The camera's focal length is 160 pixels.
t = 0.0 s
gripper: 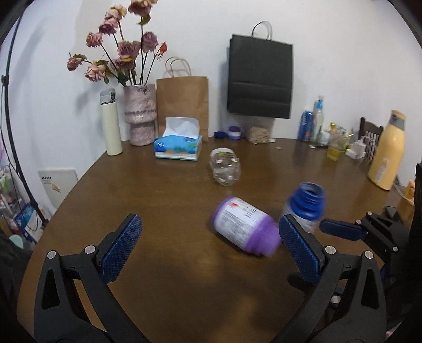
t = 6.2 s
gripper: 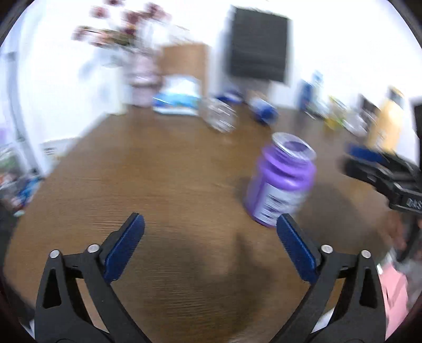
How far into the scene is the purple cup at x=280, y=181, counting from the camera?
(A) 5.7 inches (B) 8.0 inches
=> A
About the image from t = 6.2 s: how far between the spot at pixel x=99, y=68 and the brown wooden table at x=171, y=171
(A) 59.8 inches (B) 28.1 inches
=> B
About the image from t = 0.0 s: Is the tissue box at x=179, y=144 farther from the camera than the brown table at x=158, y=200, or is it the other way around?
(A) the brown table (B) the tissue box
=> B
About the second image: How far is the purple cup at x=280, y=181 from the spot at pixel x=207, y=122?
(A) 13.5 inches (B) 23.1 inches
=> A
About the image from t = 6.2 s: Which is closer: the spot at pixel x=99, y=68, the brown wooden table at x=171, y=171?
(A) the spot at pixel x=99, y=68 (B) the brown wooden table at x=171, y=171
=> B
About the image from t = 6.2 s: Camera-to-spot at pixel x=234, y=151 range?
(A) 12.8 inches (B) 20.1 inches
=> A
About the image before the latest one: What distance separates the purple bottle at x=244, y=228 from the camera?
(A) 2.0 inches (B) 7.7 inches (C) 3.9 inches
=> B
